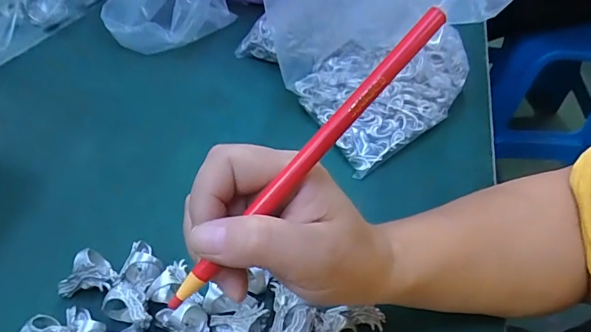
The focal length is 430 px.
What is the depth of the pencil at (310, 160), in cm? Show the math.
Opposite edges: (443, 11), (170, 309)
Actual span across the line of sight ≈ 17.4 cm
Span in the image = sqrt((443 - 170)^2 + (309 - 11)^2) = 404 px
Distance from the camera = focal length * actual span / span in the image = 430 * 17.4 / 404 = 18.5 cm
